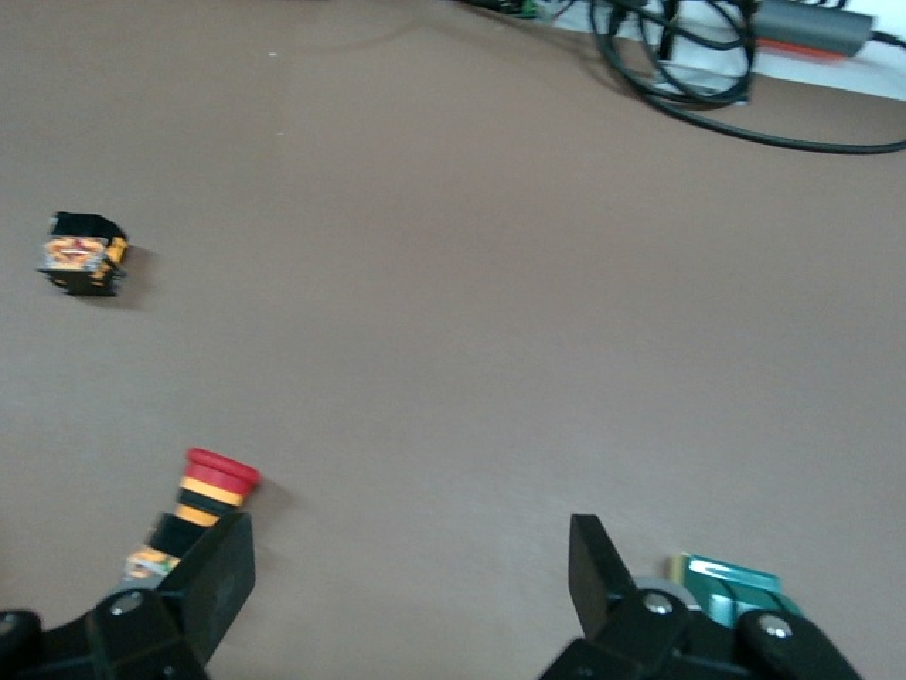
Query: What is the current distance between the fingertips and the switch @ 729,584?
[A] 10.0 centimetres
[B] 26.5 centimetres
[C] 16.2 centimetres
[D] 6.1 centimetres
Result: C
